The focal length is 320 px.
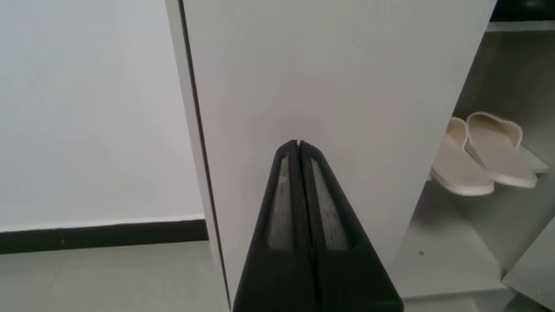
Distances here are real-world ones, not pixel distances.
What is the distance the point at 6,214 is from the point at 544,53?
855mm

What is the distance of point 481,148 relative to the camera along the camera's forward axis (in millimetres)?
396

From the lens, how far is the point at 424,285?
1.509 ft

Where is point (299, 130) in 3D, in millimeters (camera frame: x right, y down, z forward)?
(16, -19, 249)

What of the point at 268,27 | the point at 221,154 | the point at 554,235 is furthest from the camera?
the point at 554,235

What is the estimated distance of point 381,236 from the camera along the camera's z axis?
1.133 feet

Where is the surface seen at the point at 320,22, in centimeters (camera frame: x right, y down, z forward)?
(2.7, -8.3, 20.3)

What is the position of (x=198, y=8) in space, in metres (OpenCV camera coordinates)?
(-0.046, -0.086, 0.189)

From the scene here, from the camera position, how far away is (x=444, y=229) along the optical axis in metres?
0.529

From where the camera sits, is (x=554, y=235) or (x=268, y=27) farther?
(x=554, y=235)

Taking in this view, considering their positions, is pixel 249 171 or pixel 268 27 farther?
pixel 249 171

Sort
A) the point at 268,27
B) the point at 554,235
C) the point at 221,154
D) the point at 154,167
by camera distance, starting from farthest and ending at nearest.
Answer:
the point at 154,167 > the point at 554,235 > the point at 221,154 > the point at 268,27

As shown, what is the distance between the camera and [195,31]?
196mm

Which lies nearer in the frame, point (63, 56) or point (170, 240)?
point (63, 56)

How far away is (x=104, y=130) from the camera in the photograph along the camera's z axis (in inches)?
19.24

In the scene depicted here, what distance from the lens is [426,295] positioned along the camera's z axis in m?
0.450

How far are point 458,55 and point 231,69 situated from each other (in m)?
0.159

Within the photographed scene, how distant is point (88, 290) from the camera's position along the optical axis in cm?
56.1

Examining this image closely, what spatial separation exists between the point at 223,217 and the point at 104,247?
0.458 metres

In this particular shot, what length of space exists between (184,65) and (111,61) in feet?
0.948

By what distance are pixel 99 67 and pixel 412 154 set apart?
1.335ft

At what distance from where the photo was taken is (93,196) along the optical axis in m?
0.559

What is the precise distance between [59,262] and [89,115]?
1.062 ft
